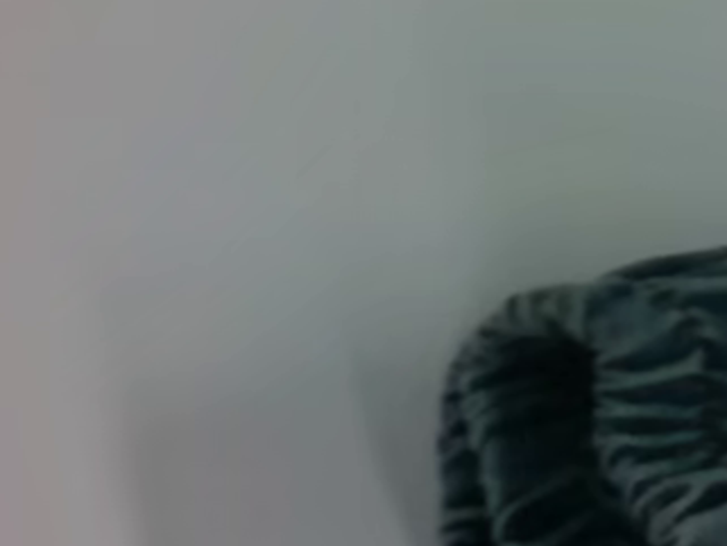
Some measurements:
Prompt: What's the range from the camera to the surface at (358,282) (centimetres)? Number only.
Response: 27.1

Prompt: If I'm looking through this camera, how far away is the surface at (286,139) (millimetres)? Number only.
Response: 288

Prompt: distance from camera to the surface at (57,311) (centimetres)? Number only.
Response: 25.6

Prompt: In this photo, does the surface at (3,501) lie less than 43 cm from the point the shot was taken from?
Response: yes

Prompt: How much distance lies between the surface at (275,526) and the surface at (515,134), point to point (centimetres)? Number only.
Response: 10.7

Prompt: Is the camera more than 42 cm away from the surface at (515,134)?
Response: no

